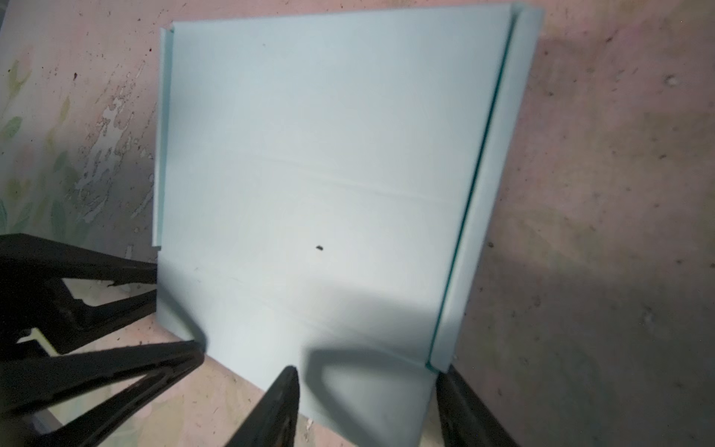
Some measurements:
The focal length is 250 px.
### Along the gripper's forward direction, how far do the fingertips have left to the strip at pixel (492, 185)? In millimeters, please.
Approximately 8 millimeters

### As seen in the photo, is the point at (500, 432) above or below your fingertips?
Below

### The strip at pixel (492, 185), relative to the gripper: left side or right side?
Right

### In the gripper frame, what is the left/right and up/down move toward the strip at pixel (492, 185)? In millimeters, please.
Right 38 millimeters; up 67 millimeters

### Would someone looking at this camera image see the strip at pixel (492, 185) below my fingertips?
No

